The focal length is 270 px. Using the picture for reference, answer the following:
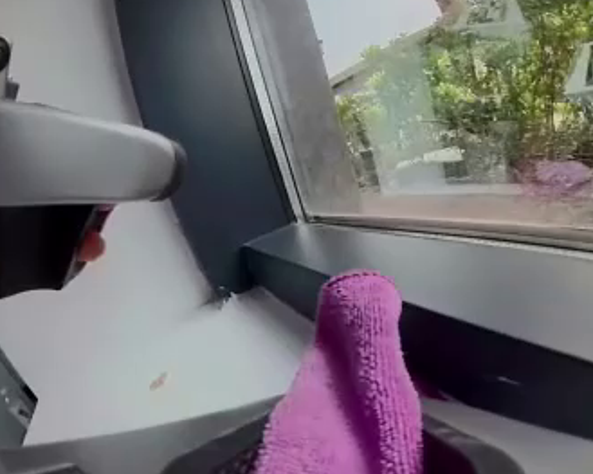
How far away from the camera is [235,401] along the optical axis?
0.164 metres

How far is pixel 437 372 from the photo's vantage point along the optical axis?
10.5cm

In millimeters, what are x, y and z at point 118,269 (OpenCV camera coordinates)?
(-194, 32, 277)

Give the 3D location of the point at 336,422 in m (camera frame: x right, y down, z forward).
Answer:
(0.009, 0.052, 0.066)

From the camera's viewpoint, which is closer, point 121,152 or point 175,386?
point 121,152

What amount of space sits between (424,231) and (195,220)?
211mm

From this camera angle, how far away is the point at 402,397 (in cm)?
6.4

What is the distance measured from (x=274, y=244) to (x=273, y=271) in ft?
0.105

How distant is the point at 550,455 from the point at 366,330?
9.2 cm

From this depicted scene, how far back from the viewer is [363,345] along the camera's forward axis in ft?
0.259

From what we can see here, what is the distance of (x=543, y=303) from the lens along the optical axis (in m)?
0.074

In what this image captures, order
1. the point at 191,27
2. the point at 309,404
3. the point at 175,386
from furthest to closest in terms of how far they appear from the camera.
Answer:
the point at 191,27 → the point at 175,386 → the point at 309,404

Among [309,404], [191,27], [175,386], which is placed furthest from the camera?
[191,27]

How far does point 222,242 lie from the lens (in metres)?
0.284

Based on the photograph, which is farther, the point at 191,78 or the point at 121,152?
the point at 191,78

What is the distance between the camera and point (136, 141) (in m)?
0.083

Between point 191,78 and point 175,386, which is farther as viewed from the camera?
point 191,78

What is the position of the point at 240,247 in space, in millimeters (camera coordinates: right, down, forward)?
(-60, 11, 294)

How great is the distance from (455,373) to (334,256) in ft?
0.358

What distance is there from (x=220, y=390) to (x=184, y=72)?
0.283 meters

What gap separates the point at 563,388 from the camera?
0.053 meters

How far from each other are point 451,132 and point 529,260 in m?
0.108

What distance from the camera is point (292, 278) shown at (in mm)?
211
